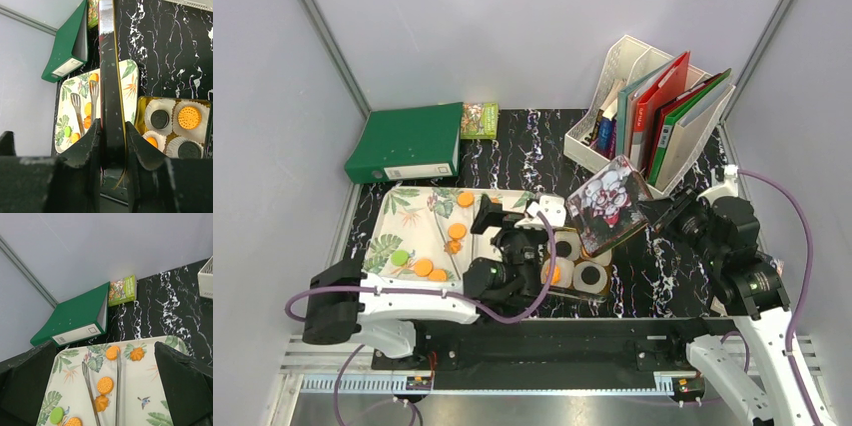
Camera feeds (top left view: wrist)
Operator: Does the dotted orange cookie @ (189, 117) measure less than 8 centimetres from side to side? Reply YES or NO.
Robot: YES
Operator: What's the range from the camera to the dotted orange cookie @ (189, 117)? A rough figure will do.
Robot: 38 centimetres
